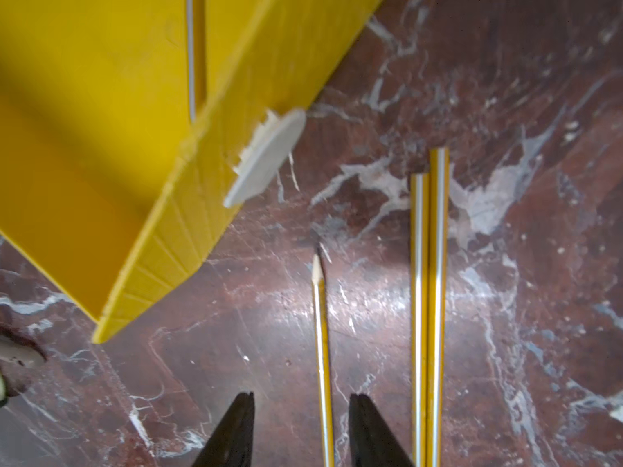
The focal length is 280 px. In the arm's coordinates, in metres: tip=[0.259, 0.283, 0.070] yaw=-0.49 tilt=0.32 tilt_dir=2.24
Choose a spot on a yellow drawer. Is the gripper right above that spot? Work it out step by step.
Yellow drawer: pixel (172, 237)
Where the gripper would land: (336, 307)
Error right in the image ~ -0.051 m
Error up in the image ~ 0.049 m
Image right, in the arm's axes = (cos(yaw), sin(yaw)) = (cos(-0.49), sin(-0.49)) = (0.882, -0.471)
Image up, in the arm's axes = (-sin(yaw), cos(yaw)) = (0.471, 0.882)
Move = error right * image right + error up * image up = -0.051 * (0.882, -0.471) + 0.049 * (0.471, 0.882) = (-0.022, 0.067) m
Goal = tip + move = (0.259, 0.283) + (-0.022, 0.067) = (0.237, 0.350) m
Distance to move = sqrt((-0.022)**2 + 0.067**2) = 0.071 m
Lined up (within 0.02 m)? 0.071 >= 0.02, so no
